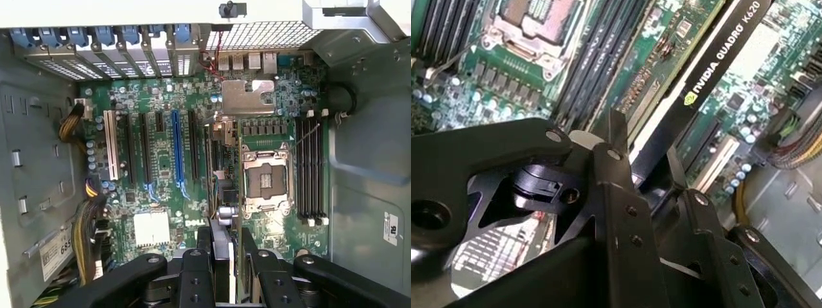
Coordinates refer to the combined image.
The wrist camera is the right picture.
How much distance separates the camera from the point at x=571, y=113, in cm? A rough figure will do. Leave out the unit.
34
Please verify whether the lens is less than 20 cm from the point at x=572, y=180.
Yes
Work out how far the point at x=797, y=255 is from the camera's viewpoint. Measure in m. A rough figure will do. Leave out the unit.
0.26
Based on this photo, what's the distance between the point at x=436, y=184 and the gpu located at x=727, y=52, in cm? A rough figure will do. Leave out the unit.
9
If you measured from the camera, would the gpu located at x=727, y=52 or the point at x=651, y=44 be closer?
gpu located at x=727, y=52
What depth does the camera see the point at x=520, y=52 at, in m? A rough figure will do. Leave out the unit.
0.31
